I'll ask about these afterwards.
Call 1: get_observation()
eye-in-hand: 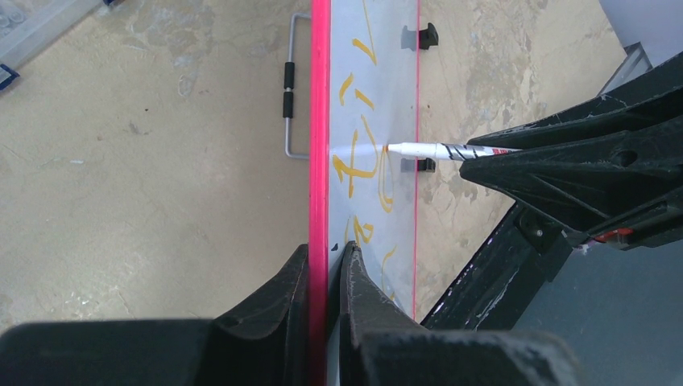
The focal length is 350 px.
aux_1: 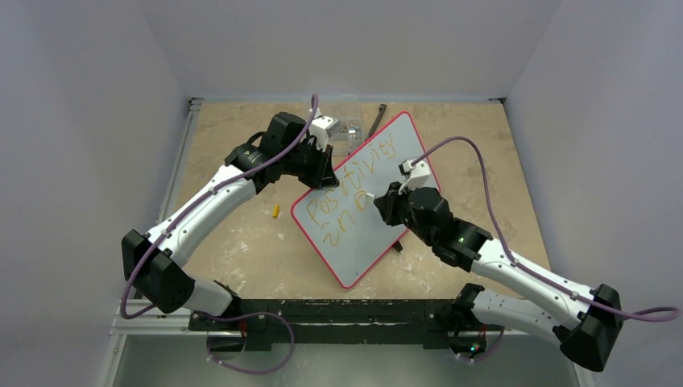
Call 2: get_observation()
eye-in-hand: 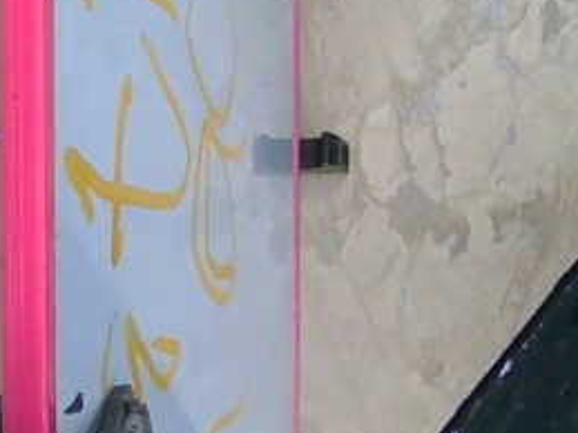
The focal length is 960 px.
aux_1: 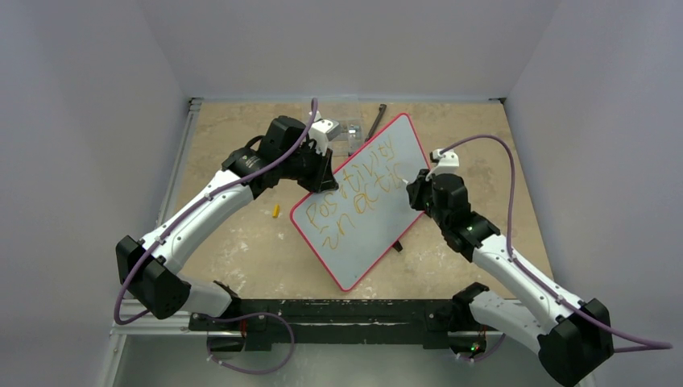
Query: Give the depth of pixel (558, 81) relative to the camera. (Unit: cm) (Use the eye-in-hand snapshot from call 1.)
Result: I'd estimate 50.6 cm.
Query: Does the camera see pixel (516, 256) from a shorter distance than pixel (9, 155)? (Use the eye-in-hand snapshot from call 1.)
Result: No
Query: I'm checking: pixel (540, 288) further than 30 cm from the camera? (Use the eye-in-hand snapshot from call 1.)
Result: Yes
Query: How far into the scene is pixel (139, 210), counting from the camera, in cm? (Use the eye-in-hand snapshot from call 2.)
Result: Somewhere near 15.7 cm.
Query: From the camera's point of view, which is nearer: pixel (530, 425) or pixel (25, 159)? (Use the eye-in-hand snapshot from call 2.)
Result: Pixel (25, 159), by the look of it.
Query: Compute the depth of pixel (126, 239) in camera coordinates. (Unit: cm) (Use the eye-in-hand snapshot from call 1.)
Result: 31.1 cm, roughly.
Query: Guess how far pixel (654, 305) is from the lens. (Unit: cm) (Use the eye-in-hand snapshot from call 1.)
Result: It's about 58.0 cm away.
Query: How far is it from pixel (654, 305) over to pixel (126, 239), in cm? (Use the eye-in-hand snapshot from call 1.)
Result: Just about 78.3 cm.
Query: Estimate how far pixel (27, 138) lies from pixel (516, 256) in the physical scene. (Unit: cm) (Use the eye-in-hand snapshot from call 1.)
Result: That's roughly 54.9 cm.
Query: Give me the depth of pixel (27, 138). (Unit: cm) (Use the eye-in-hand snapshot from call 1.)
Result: 28.4 cm from the camera.
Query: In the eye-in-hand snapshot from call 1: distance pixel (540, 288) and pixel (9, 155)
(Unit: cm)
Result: Around 61.0 cm, point to point.
